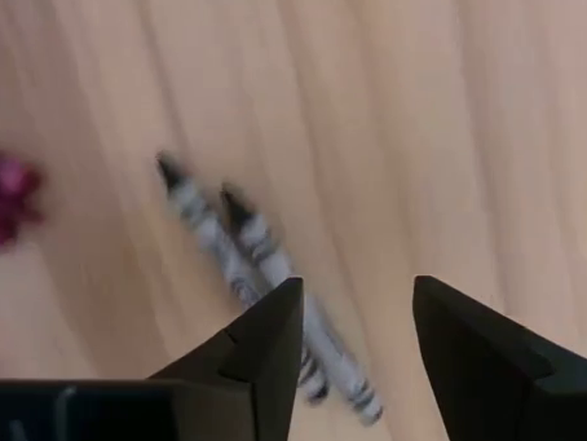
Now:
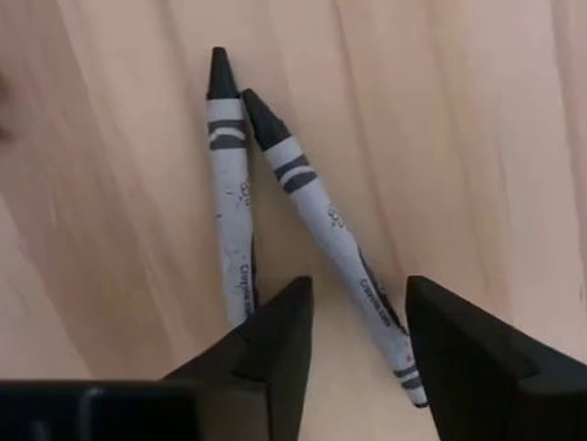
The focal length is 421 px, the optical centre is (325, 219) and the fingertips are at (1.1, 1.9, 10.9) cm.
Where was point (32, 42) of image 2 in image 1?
[70, 147]
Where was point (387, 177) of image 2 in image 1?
[342, 230]
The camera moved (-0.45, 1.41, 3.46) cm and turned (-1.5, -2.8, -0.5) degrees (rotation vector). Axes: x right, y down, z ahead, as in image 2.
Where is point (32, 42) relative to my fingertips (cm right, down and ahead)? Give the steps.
Match in image 1: (70, 147)
Lens distortion: small
Without the rotation = (70, 147) rotated by (1.5, 2.8, 0.5) degrees = (97, 136)
Parallax in y = 136 - 42 = 94 px
Pixels from centre = 136 - 219 = -83 px
Depth = (focal length * move down - pixels from centre * move ahead) / parallax = (421 * 1.41 - (-83) * 3.46) / 94 = (593.61 - (-287.18)) / 94 = 880.79 / 94 = 9.4 cm
Right of the camera = (x - centre x) * depth / focal length = (32 - 325) * 9.4 / 421 = -6.5 cm
Down from the camera = (y - centre y) * depth / focal length = (42 - 219) * 9.4 / 421 = -4.0 cm
From the fingertips = (right, down, depth) - fingertips = (-6.5, -4.0, 9.4) - (1.1, 1.9, 10.9) = (-7.6, -5.9, -1.5) cm
Between the fingers? no
